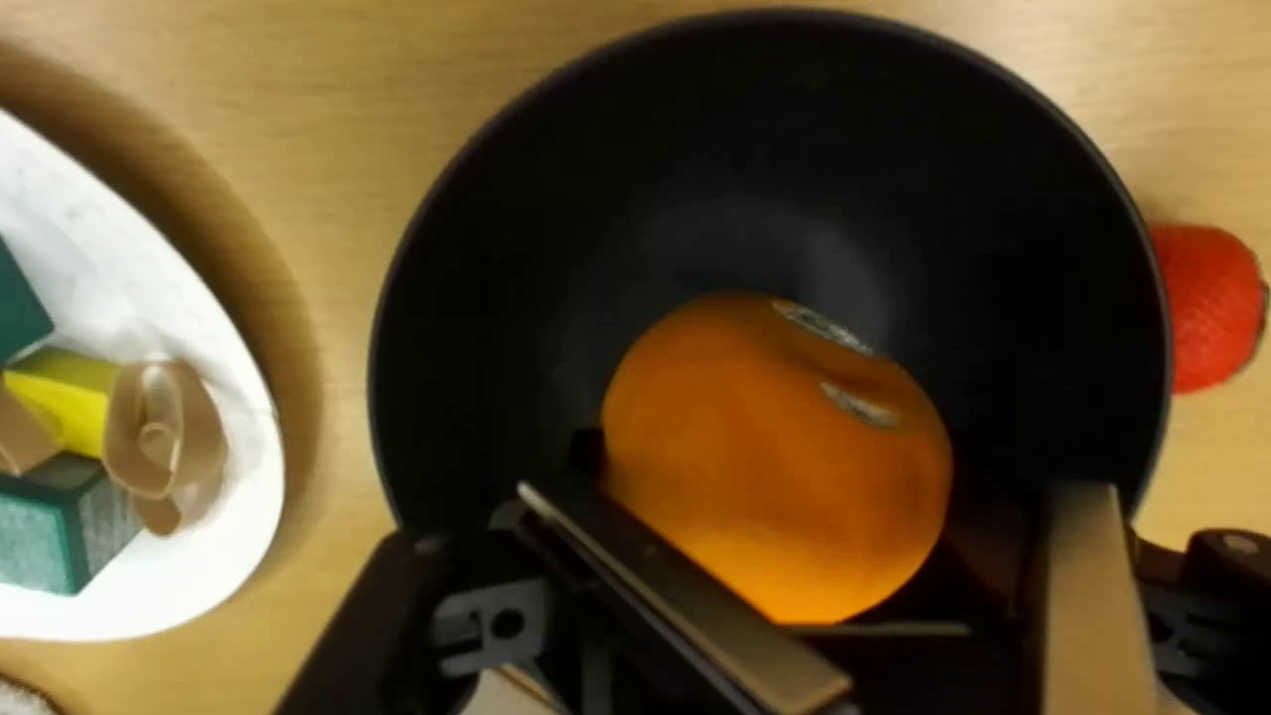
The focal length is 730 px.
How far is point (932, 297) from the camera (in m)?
0.207
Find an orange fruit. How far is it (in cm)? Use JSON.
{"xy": [778, 453], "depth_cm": 12.4}
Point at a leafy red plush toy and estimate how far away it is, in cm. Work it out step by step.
Pixel: (1215, 286)
Endpoints: (1204, 226), (1225, 379)
Size in pixels = √((1225 − 1204)² + (379 − 226)²) = 154 px
True size ≈ 3.8 cm
Depth = focal length × true size / size in pixels = 730 × 3.8 / 154 = 18.0 cm
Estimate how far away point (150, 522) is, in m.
0.254
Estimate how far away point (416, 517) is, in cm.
18.2
